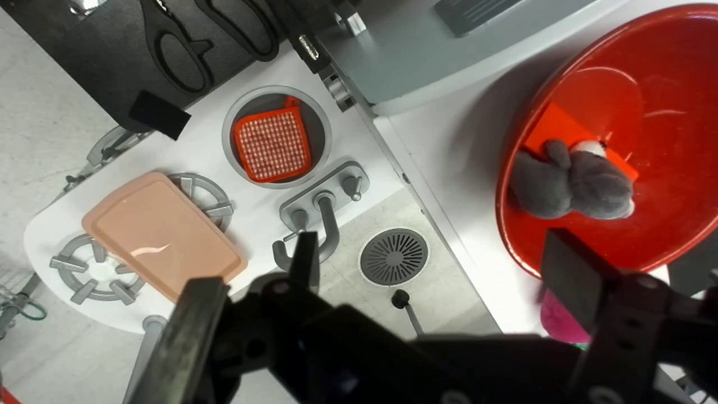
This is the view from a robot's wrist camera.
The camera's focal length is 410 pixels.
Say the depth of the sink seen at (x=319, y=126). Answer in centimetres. 62.8cm
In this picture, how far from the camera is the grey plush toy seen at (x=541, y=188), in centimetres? 23.2cm
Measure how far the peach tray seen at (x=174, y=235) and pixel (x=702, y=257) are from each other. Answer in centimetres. 64.6cm
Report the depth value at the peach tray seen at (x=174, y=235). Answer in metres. 0.645m
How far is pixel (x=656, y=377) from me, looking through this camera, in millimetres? 79mm
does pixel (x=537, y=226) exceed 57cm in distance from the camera no
